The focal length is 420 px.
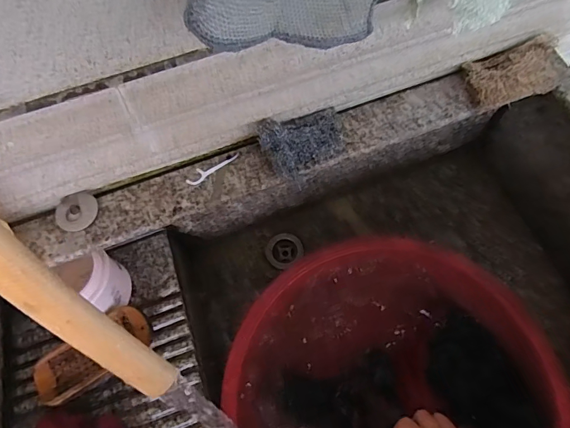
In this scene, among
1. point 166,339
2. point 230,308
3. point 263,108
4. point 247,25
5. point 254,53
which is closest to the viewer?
point 247,25

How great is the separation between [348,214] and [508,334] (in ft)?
0.93

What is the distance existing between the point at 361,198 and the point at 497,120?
0.766ft

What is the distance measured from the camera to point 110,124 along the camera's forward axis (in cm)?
38.9

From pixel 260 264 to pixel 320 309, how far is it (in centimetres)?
15.7

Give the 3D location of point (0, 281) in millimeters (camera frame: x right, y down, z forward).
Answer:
(-132, 31, 196)

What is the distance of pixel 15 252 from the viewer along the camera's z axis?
198 mm

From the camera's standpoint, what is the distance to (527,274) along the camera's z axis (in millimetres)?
626

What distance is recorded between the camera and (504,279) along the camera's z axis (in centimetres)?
63.2

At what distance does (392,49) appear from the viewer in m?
0.44

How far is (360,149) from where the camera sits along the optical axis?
495 mm

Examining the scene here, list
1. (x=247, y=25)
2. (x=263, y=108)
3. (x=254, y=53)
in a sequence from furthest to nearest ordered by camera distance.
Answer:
(x=263, y=108)
(x=254, y=53)
(x=247, y=25)

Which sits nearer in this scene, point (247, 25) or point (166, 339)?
point (247, 25)

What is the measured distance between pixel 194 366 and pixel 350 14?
0.40m

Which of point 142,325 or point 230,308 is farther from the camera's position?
point 230,308

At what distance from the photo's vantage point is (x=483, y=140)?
67.5cm

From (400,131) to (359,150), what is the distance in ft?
0.18

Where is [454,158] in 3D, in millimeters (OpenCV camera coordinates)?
(280, -91, 702)

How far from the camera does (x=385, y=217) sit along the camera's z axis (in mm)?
679

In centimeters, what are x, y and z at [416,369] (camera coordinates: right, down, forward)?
(15.8, 18.6, 50.9)

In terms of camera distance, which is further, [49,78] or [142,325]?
[142,325]

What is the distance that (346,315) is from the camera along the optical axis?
0.55 m

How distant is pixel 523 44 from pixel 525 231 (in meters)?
0.29
